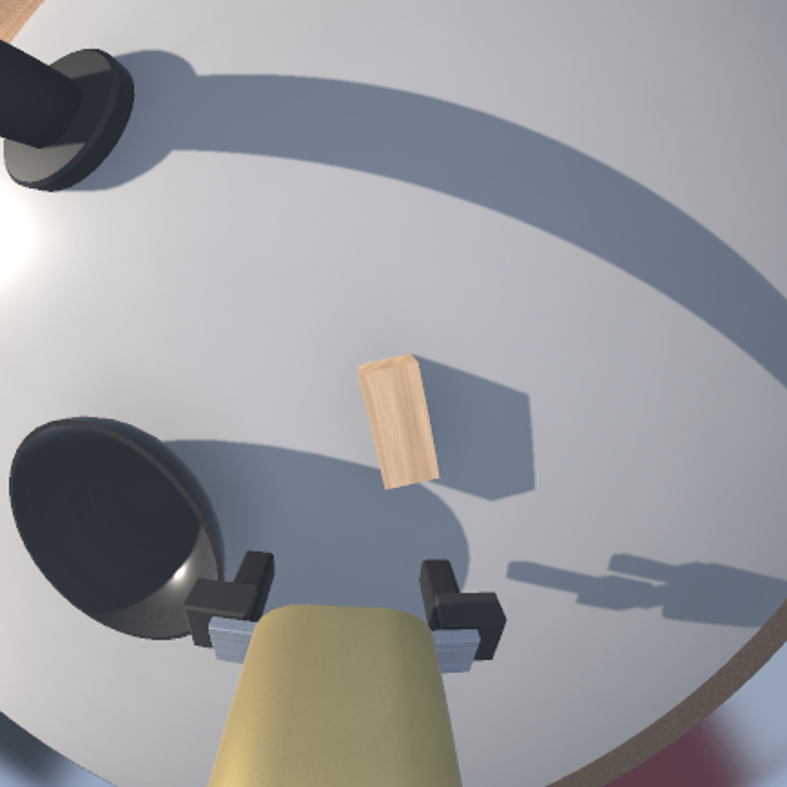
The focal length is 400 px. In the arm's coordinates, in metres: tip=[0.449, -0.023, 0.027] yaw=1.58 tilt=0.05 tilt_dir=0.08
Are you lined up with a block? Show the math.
Block: at (399, 419)
Going straight down, the gripper lands at: (350, 502)
Gap right in the image ~ 0.020 m
Gap up in the image ~ 0.057 m
Image right, in the arm's axes = (cos(yaw), sin(yaw)) = (cos(1.58), sin(1.58)) = (-0.009, 1.000)
Image up, in the arm's axes = (-sin(yaw), cos(yaw)) = (-1.000, -0.009)
Move = gap right * image right + gap up * image up = 0.020 * (-0.009, 1.000) + 0.057 * (-1.000, -0.009) = (-0.057, 0.019) m
Goal = tip + move = (0.449, -0.023) + (-0.057, 0.019) = (0.392, -0.004) m
Distance to move = sqrt((-0.057)**2 + 0.019**2) = 0.060 m
Lined up (within 0.02 m)? 0.060 >= 0.02, so no
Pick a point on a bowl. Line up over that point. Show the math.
Bowl: at (115, 523)
Going straight down, the gripper lands at: (350, 502)
Gap right in the image ~ -0.150 m
Gap up in the image ~ -0.027 m
Image right, in the arm's axes = (cos(yaw), sin(yaw)) = (cos(1.58), sin(1.58)) = (-0.009, 1.000)
Image up, in the arm's axes = (-sin(yaw), cos(yaw)) = (-1.000, -0.009)
Move = gap right * image right + gap up * image up = -0.150 * (-0.009, 1.000) + (-0.027) * (-1.000, -0.009) = (0.028, -0.150) m
Goal = tip + move = (0.449, -0.023) + (0.028, -0.150) = (0.477, -0.173) m
Distance to move = sqrt(0.028**2 + (-0.150)**2) = 0.153 m
Lined up to begin with (within 0.02 m)? 0.153 >= 0.02, so no
